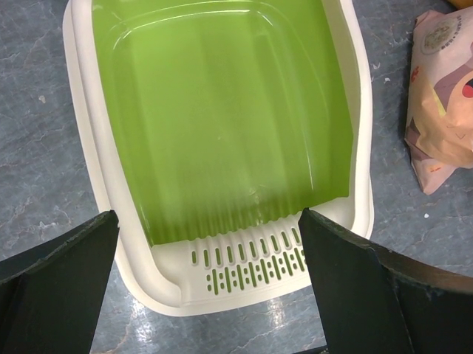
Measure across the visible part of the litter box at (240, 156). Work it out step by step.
Real size ≈ 26.1 cm
Opposite edges: (86, 158), (369, 155)
Size in pixels = √((369 − 86)² + (158 − 155)²) = 283 px
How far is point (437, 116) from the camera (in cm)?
38.1
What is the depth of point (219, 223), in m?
0.405
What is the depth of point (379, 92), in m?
0.444
